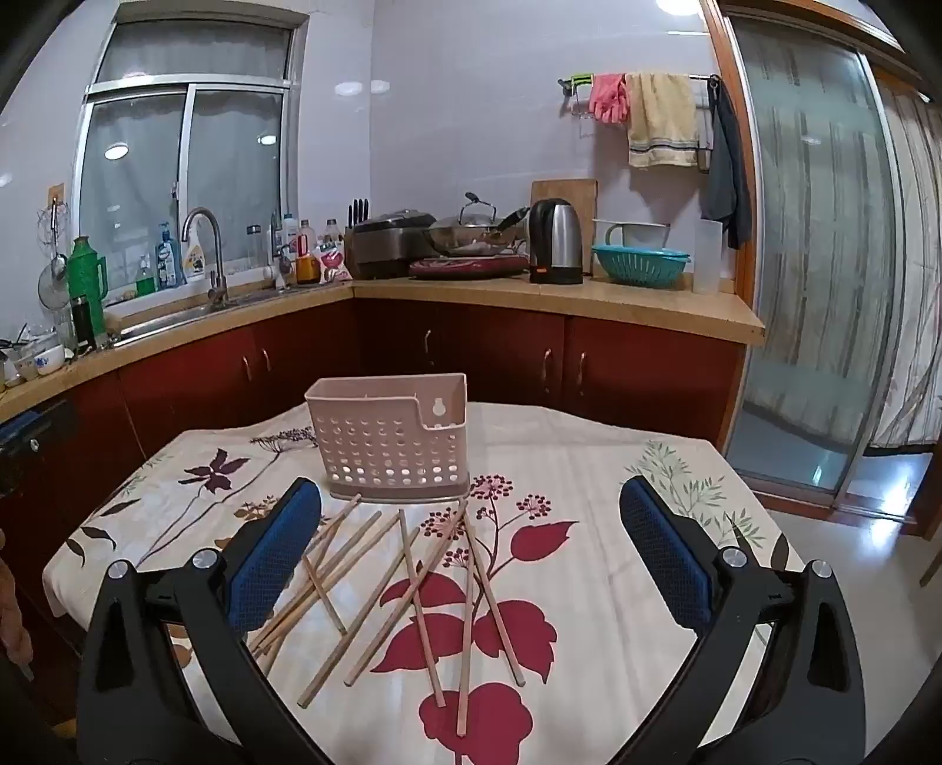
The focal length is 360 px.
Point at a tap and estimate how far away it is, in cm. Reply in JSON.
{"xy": [217, 293], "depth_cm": 106.5}
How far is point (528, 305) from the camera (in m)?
0.775
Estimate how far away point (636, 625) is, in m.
0.246
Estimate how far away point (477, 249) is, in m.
1.070
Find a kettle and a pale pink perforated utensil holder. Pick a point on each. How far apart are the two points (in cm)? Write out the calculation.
Kettle: pixel (554, 232), depth ≈ 84.6 cm
Pale pink perforated utensil holder: pixel (390, 436), depth ≈ 39.7 cm
Difference in the image plane ≈ 52.7 cm
Depth difference = 84.6 - 39.7 = 44.9 cm
Total distance = sqrt(difference in the image plane^2 + depth difference^2) = sqrt(52.7^2 + 44.9^2) = 69.2 cm
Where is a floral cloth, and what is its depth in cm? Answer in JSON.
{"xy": [600, 647], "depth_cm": 23.3}
